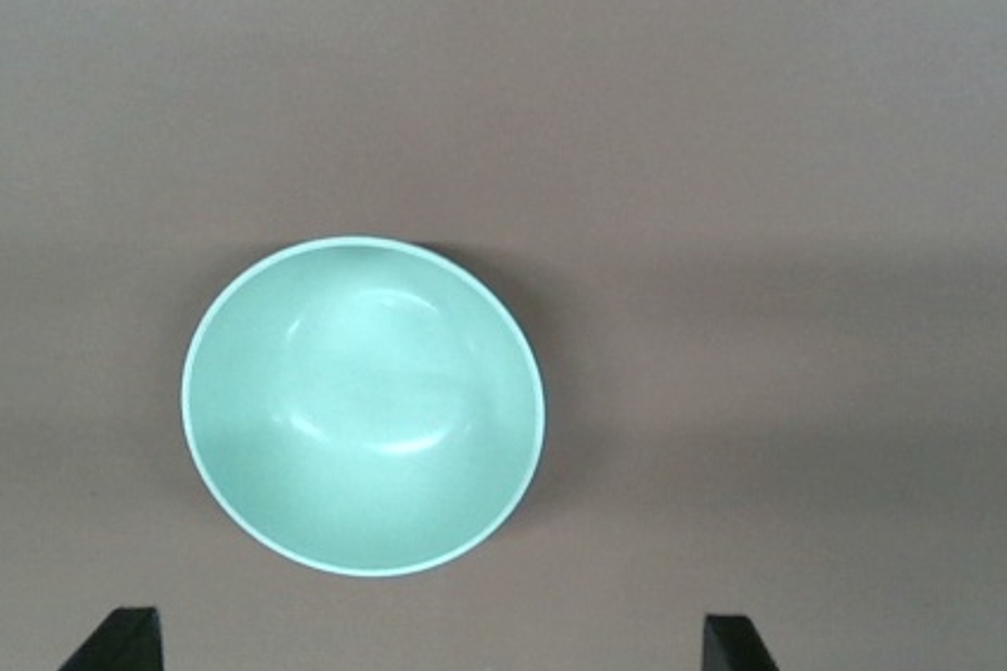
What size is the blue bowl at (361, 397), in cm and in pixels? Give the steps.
True size: about 13.7 cm
Opposite edges: (183, 406), (543, 406)
Size in pixels = 543 - 183 = 360 px
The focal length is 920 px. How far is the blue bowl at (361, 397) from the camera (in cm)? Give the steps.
Depth = focal length * true size / size in pixels = 920 * 13.7 / 360 = 35.0 cm
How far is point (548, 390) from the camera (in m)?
0.393
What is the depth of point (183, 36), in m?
0.354
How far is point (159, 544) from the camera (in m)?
0.415
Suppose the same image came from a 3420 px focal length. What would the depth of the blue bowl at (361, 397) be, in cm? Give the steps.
Depth = focal length * true size / size in pixels = 3420 * 13.7 / 360 = 130.2 cm
